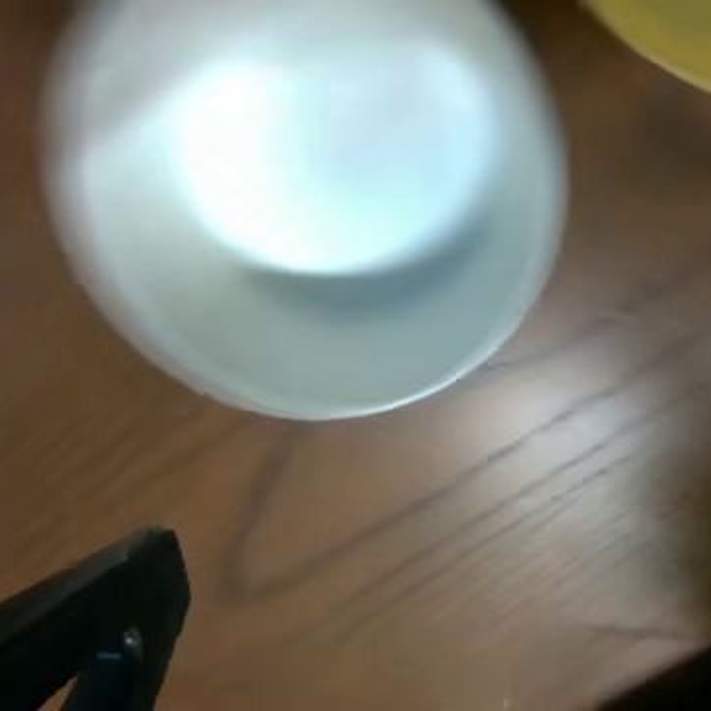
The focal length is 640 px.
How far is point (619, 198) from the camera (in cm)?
19.6
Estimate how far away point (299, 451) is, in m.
0.237
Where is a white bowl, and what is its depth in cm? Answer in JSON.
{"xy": [322, 336], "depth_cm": 21.9}
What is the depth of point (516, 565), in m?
0.252
